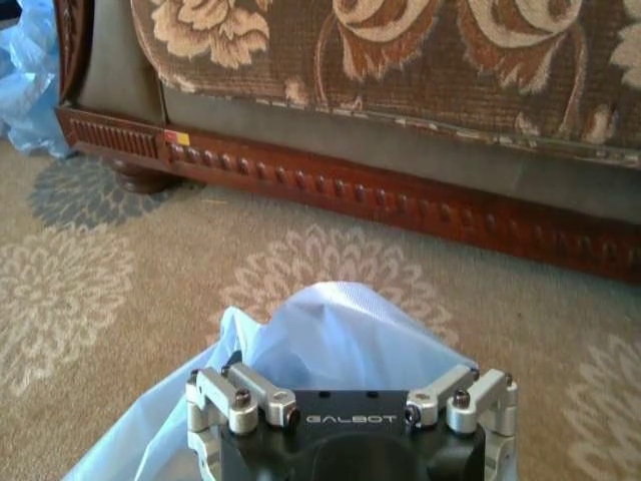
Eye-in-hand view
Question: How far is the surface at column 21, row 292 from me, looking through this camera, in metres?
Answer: 0.602 metres

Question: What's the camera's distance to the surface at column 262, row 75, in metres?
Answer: 0.473 metres

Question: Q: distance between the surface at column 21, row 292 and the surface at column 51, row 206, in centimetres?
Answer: 21.4 centimetres

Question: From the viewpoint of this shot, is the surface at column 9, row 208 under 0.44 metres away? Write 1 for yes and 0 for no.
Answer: 0

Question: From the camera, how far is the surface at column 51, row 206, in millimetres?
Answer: 753 millimetres

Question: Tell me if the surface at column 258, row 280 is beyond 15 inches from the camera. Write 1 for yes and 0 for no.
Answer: 1

